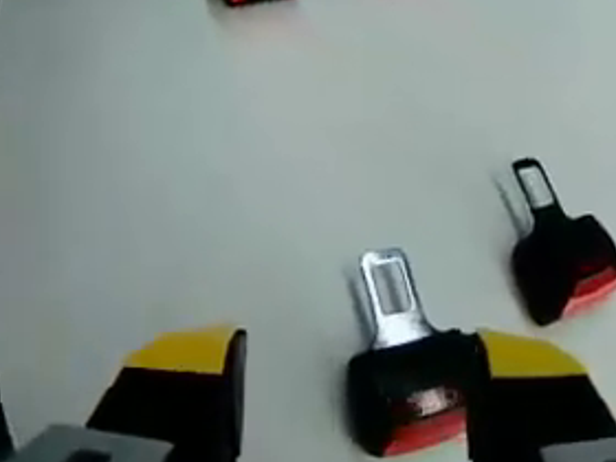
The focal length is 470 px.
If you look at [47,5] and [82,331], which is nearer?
[82,331]

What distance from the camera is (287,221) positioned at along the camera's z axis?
214 mm

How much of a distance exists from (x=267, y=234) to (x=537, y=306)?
0.132 m

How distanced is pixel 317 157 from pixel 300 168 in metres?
0.011

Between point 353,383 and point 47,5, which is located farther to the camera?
point 47,5

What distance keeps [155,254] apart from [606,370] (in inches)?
9.11

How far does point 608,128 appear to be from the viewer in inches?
10.37

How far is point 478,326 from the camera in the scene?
0.205 meters

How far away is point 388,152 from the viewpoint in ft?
0.768

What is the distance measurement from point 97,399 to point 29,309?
0.166ft

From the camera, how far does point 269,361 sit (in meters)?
0.190

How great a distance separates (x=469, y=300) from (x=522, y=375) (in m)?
0.127

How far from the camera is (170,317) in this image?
0.628ft

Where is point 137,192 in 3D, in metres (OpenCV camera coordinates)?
(-0.080, -0.016, 0.209)

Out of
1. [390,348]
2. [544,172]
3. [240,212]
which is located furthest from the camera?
[544,172]

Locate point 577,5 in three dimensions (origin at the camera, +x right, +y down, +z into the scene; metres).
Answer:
(0.232, -0.182, 0.313)

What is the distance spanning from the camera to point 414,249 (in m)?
0.216

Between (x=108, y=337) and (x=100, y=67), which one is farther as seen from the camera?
(x=100, y=67)

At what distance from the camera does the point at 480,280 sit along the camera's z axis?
21.4 cm

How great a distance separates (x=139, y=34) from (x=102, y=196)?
0.348 ft

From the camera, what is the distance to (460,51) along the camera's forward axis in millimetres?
268

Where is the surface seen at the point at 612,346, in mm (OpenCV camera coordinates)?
(160, 71, 207)

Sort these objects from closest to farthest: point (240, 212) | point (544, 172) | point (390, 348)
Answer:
point (390, 348) < point (240, 212) < point (544, 172)
